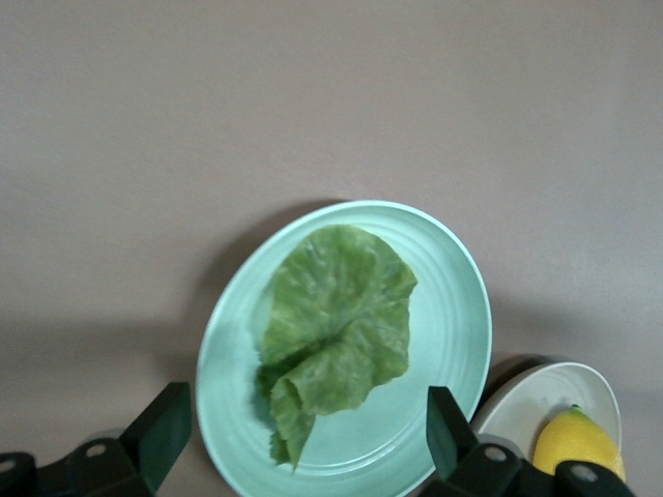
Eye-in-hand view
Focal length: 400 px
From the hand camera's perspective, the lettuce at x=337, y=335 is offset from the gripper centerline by 0.6 centimetres up.
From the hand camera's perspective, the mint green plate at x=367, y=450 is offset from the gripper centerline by 8.1 centimetres down.
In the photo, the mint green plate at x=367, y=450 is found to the right of the gripper.
